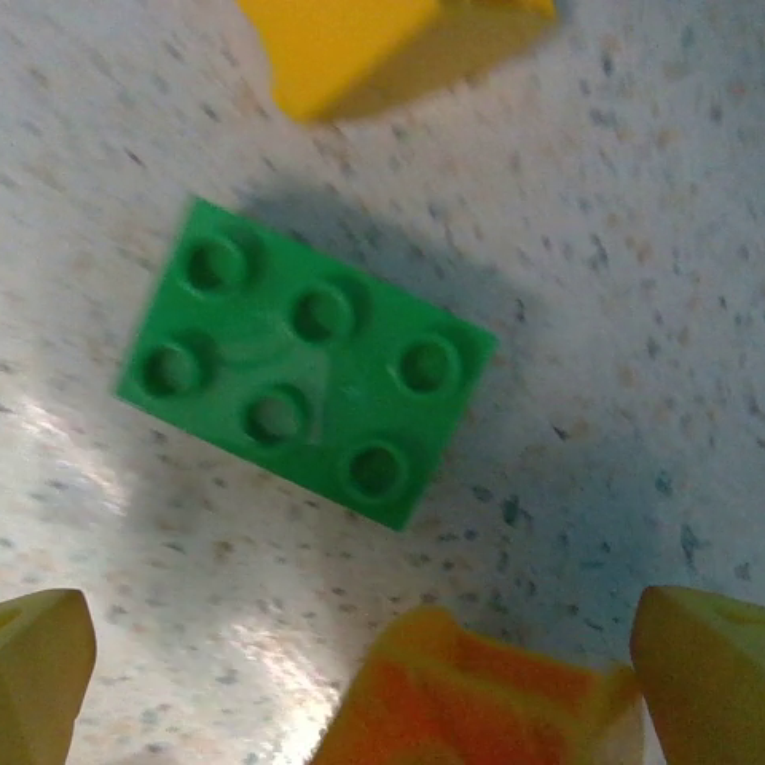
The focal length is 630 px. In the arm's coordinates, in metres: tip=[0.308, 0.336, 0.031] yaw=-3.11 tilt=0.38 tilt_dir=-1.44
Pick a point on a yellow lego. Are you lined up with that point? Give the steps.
Yellow lego: at (346, 56)
Where the gripper would land: (364, 573)
Error right in the image: about -0.002 m
Error up in the image: about 0.079 m
Image right, in the arm's axes = (cos(yaw), sin(yaw)) = (cos(-3.11), sin(-3.11)) = (-1.000, -0.032)
Image up, in the arm's axes = (-sin(yaw), cos(yaw)) = (0.032, -1.000)
Move = error right * image right + error up * image up = -0.002 * (-1.000, -0.032) + 0.079 * (0.032, -1.000) = (0.005, -0.079) m
New position = tip + move = (0.308, 0.336) + (0.005, -0.079) = (0.313, 0.257) m
Distance to move = sqrt(0.005^2 + (-0.079)^2) = 0.079 m
Lined up (within 0.02 m)? 0.079 >= 0.02, so no
